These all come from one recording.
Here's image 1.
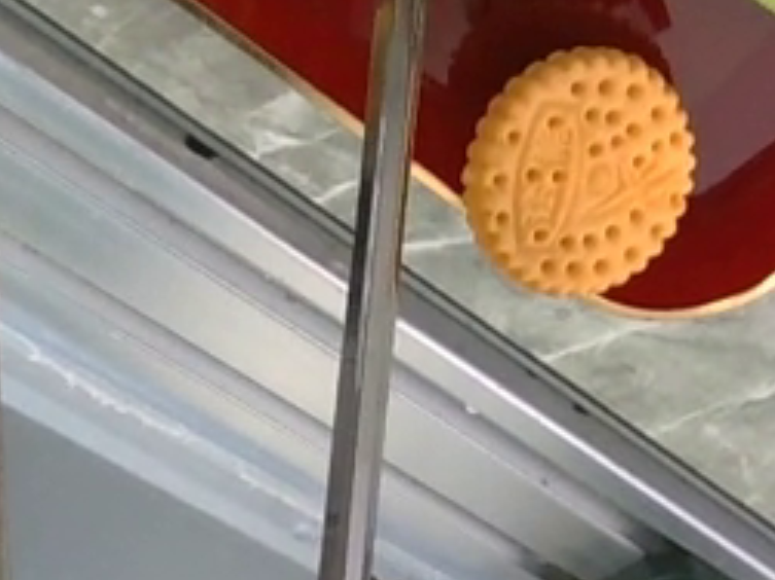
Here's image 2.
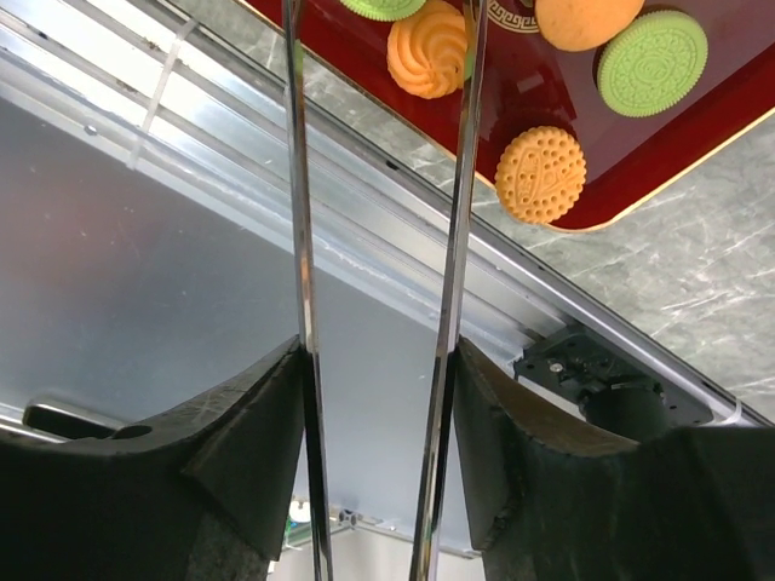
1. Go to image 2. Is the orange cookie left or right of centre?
Right.
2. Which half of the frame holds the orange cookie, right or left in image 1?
Right.
